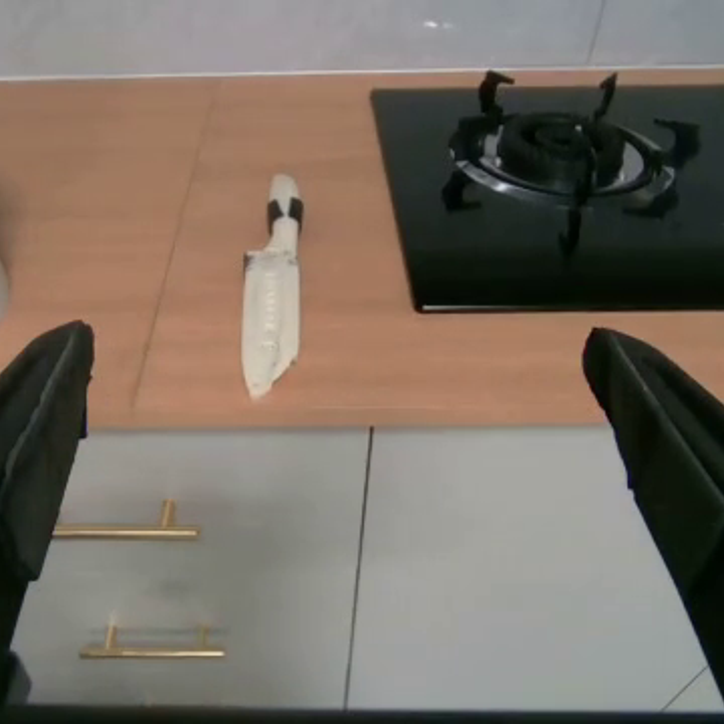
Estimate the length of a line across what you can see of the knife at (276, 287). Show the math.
Real span ≈ 4.0 cm
Endpoints: (243, 286), (297, 288)
Span in the image = √((297 - 243)² + (288 - 286)²) = 54 px
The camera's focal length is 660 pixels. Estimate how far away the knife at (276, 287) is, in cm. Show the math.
Depth = focal length · real span / span in the image = 660 · 4.0 / 54 = 48.9 cm
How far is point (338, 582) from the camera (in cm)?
60.0
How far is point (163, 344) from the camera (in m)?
0.465
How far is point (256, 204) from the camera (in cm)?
60.6
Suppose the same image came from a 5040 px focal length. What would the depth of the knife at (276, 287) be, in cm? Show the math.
Depth = focal length · real span / span in the image = 5040 · 4.0 / 54 = 373.3 cm
